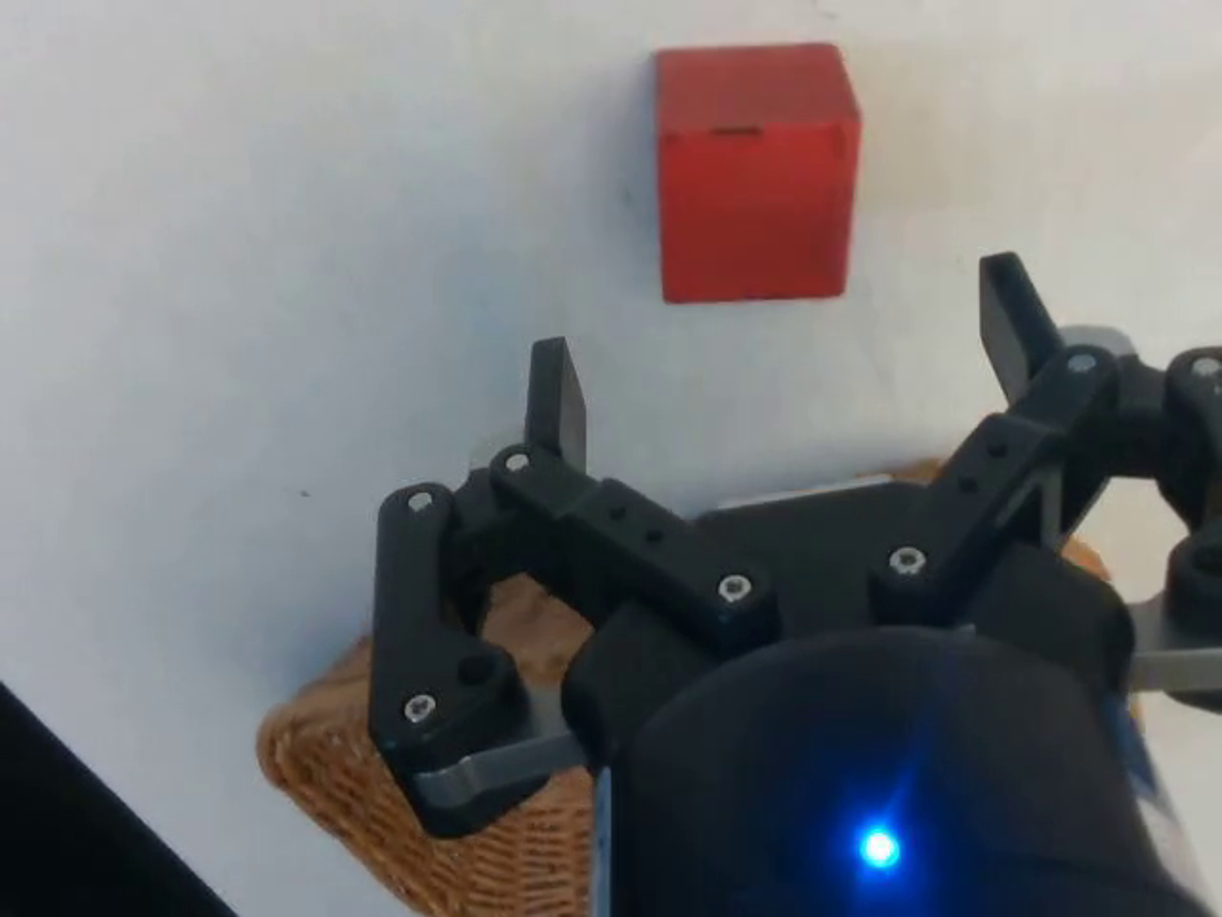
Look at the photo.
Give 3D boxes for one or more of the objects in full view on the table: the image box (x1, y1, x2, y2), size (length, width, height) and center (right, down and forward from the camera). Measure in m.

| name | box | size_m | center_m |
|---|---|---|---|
| red cube | [657, 44, 861, 302] | [0.048, 0.047, 0.054] | [0.037, -0.077, 0.308] |

